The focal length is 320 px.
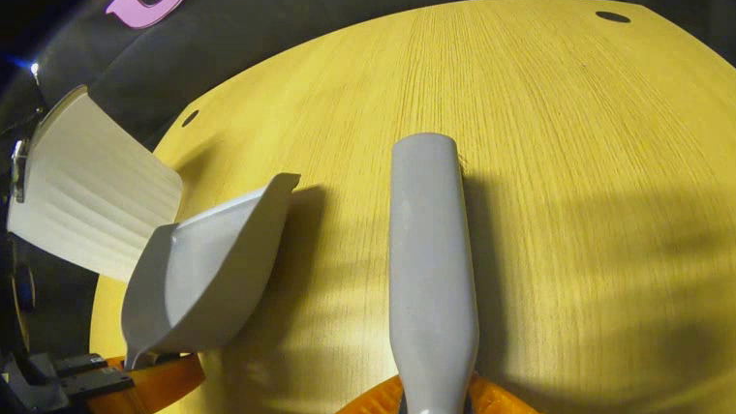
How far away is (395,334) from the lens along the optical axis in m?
0.103

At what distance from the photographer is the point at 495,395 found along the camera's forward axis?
0.314ft

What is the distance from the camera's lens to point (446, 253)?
0.112 m

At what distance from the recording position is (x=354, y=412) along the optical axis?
0.314 feet

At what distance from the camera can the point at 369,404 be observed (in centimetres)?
10.0

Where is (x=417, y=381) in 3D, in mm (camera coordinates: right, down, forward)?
(15, 65, 90)

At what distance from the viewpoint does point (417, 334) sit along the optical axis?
99mm

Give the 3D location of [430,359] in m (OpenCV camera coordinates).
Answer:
(0.020, 0.057, 0.093)

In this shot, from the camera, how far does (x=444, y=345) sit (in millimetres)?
94

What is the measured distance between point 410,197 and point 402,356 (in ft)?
0.227

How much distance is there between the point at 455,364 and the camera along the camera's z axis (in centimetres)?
9.0
